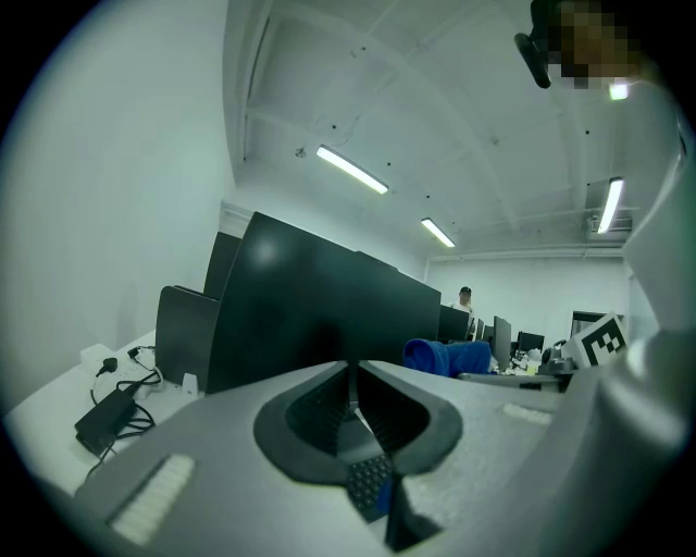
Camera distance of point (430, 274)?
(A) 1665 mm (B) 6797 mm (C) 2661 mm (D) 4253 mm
D
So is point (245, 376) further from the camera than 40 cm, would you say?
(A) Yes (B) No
B
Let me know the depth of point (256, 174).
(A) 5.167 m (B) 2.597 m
B
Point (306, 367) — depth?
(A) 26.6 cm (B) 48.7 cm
A
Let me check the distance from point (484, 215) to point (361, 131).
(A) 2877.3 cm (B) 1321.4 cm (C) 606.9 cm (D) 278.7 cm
D
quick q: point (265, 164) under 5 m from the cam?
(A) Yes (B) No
A
